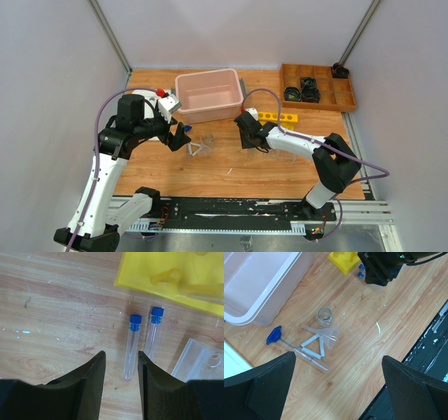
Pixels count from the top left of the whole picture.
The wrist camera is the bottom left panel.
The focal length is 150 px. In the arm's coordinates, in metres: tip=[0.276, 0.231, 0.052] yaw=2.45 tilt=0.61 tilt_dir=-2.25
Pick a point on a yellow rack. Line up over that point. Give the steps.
Yellow rack: pixel (205, 273)
Where the gripper would land: (123, 343)
Offset right in the picture ≈ 0.081 m
Offset up in the picture ≈ 0.079 m
Picture right, in the arm's axes = (cos(yaw), sin(yaw)) = (cos(2.45), sin(2.45)) = (-0.770, 0.638)
Picture up, in the arm's axes = (-sin(yaw), cos(yaw)) = (-0.638, -0.770)
Move = offset right · picture right + offset up · picture up = 0.081 · (-0.770, 0.638) + 0.079 · (-0.638, -0.770) = (-0.113, -0.009) m
Goal = tip + move = (0.276, 0.231) + (-0.113, -0.009) = (0.163, 0.222) m
Length of the move = √((-0.113)² + (-0.009)²) = 0.113 m
Lined up already (within 0.02 m)? 0.113 ≥ 0.02, so no
